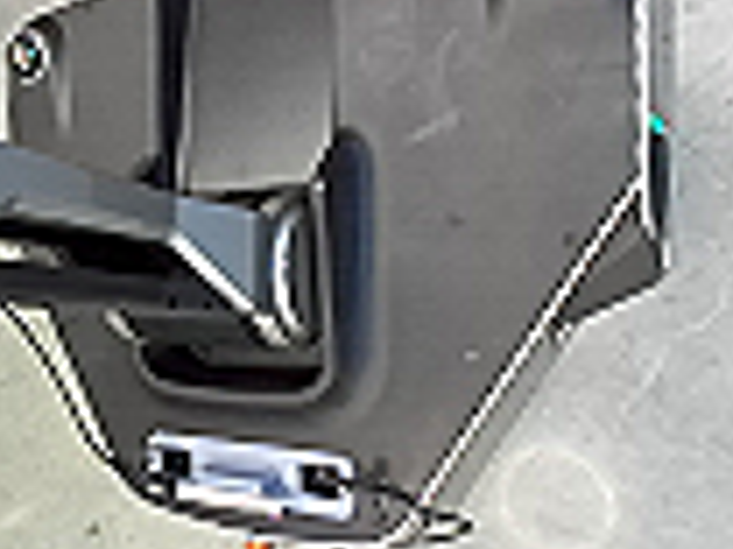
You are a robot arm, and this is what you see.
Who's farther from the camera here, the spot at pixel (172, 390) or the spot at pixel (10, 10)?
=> spot at pixel (10, 10)
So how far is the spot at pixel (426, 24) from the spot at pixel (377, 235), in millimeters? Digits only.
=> 165
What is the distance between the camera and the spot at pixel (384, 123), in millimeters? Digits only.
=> 509
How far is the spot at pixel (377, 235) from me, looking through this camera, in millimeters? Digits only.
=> 506
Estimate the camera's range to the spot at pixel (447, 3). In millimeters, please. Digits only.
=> 494
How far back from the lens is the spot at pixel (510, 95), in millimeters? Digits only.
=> 474
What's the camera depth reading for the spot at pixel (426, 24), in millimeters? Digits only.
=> 500
